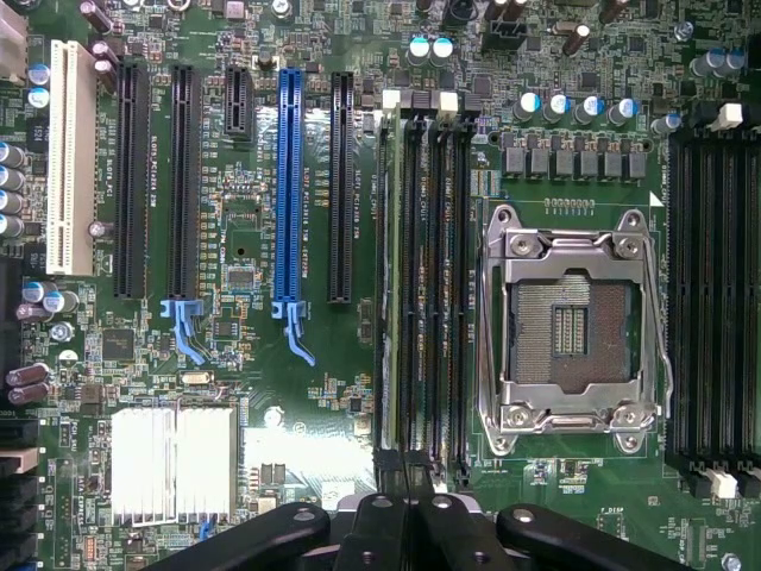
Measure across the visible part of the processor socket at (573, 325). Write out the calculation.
Actual span ≈ 8.3 cm
Endpoints: (573, 231), (575, 432)
Span in the image = √((575 - 573)² + (432 - 231)²) = 201 px
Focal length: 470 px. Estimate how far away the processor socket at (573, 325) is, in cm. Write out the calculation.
Distance = focal length · actual span / span in the image = 470 · 8.3 / 201 = 19.4 cm
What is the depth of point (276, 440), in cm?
18.8
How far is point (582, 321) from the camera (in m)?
0.195
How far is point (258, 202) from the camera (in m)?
0.189
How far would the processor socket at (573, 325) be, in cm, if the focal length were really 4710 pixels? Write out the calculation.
Distance = focal length · actual span / span in the image = 4710 · 8.3 / 201 = 194.5 cm
